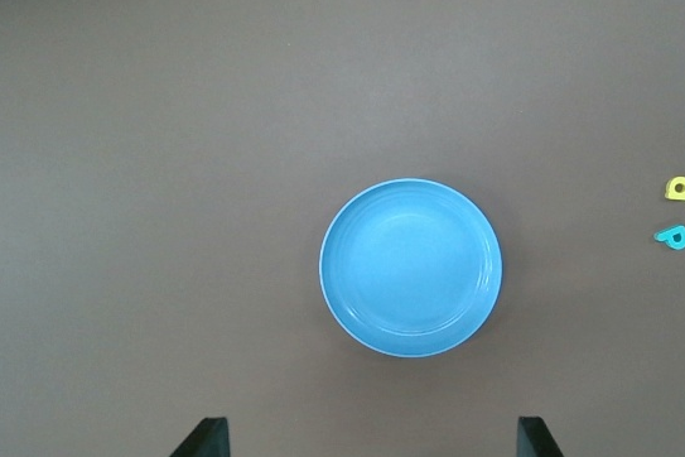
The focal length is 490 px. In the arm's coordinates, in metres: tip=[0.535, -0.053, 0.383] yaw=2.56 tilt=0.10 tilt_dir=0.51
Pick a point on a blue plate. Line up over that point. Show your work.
Blue plate: pixel (410, 256)
Where the gripper would land: (412, 236)
Error right in the image ≈ -0.003 m
Error up in the image ≈ -0.023 m
Image right, in the arm's axes = (cos(yaw), sin(yaw)) = (cos(2.56), sin(2.56)) = (-0.836, 0.549)
Image up, in the arm's axes = (-sin(yaw), cos(yaw)) = (-0.549, -0.836)
Move = error right · image right + error up · image up = -0.003 · (-0.836, 0.549) + (-0.023) · (-0.549, -0.836) = (0.015, 0.018) m
Goal = tip + move = (0.535, -0.053) + (0.015, 0.018) = (0.550, -0.035) m
Length of the move = √(0.015² + 0.018²) = 0.023 m
Already lined up (within 0.02 m)? 0.023 ≥ 0.02, so no
